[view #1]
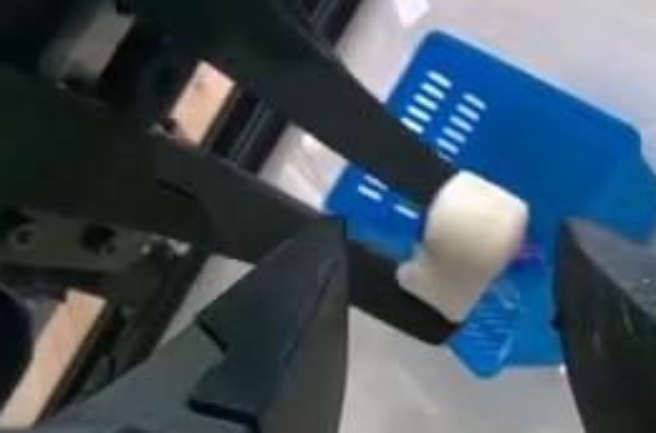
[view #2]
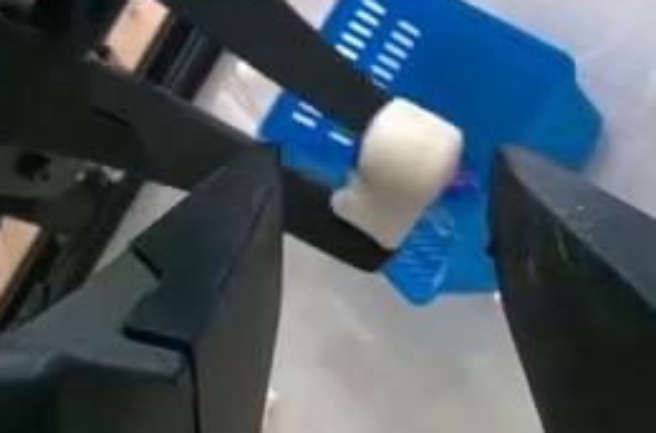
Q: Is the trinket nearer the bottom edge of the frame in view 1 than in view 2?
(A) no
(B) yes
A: (B)
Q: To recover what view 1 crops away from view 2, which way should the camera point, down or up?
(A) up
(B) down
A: (B)
